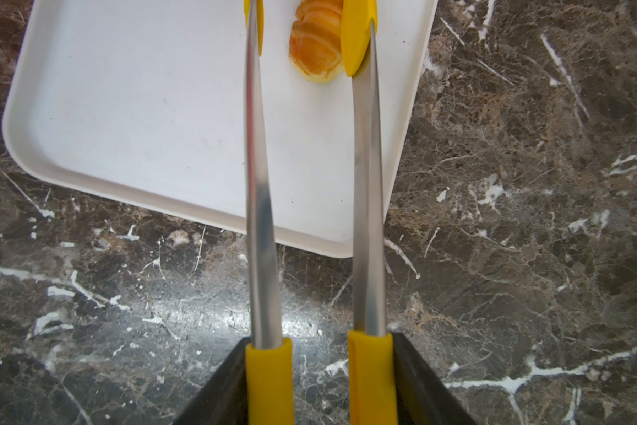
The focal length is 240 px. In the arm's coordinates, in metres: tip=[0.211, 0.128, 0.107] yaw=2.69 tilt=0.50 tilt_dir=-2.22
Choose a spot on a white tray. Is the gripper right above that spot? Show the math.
White tray: at (123, 113)
Where the gripper would land: (310, 280)
Gap right in the image ≈ -0.139 m
Gap up in the image ≈ 0.118 m
Image right, in the arm's axes = (cos(yaw), sin(yaw)) = (cos(2.69), sin(2.69)) = (-0.900, 0.436)
Image up, in the arm's axes = (-sin(yaw), cos(yaw)) = (-0.436, -0.900)
Move = gap right * image right + gap up * image up = -0.139 * (-0.900, 0.436) + 0.118 * (-0.436, -0.900) = (0.074, -0.167) m
New position = tip + move = (0.211, 0.128) + (0.074, -0.167) = (0.285, -0.039) m
Length of the move = sqrt(0.074^2 + (-0.167)^2) = 0.183 m
Lined up (within 0.02 m)? 0.183 >= 0.02, so no
